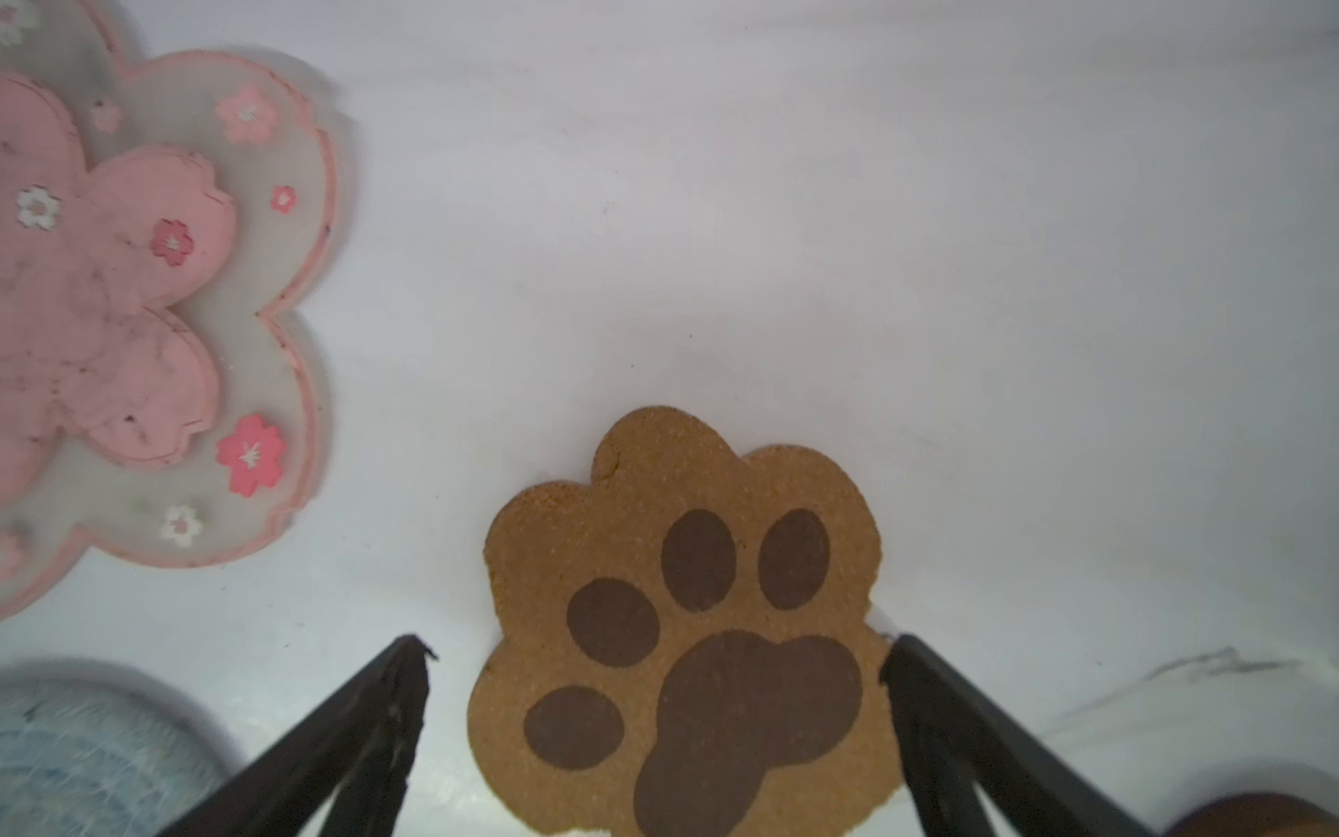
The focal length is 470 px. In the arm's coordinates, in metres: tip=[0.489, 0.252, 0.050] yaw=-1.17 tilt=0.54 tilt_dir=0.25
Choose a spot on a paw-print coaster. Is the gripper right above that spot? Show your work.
Paw-print coaster: pixel (681, 707)
Where the gripper would land: (637, 608)
Error right in the picture ≈ 0.011 m
Error up in the picture ≈ -0.024 m
Picture right, in the arm's axes = (cos(yaw), sin(yaw)) = (cos(-1.17), sin(-1.17)) = (0.390, -0.921)
Picture up, in the arm's axes = (-sin(yaw), cos(yaw)) = (0.921, 0.390)
Move = error right × picture right + error up × picture up = 0.011 × (0.390, -0.921) + (-0.024) × (0.921, 0.390) = (-0.018, -0.019) m
New position = tip + move = (0.489, 0.252) + (-0.018, -0.019) = (0.471, 0.233) m
Length of the move = √((-0.018)² + (-0.019)²) = 0.026 m
Lined up (within 0.02 m)? 0.026 ≥ 0.02, so no
